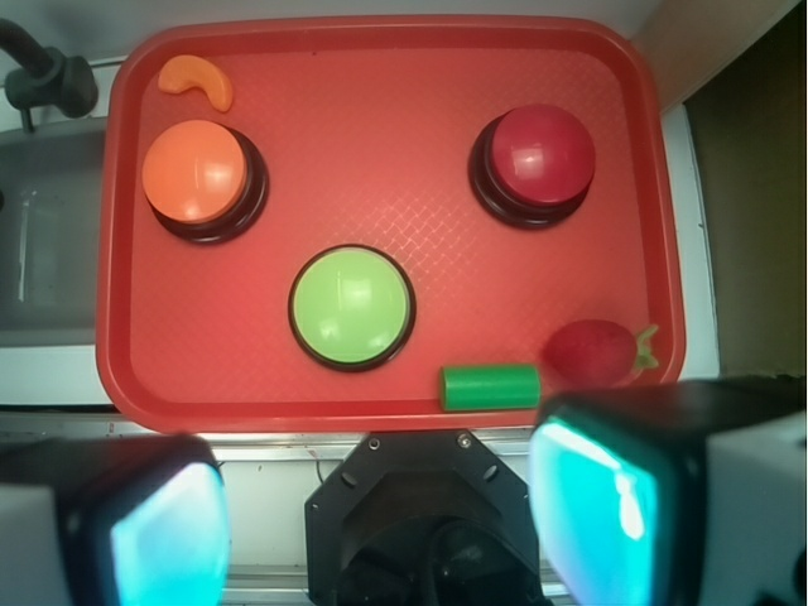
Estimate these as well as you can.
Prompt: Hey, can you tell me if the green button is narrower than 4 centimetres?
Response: No.

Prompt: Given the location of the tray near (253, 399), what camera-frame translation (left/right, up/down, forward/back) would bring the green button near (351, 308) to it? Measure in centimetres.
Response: Left 7.1 centimetres, down 6.4 centimetres and forward 3.0 centimetres.

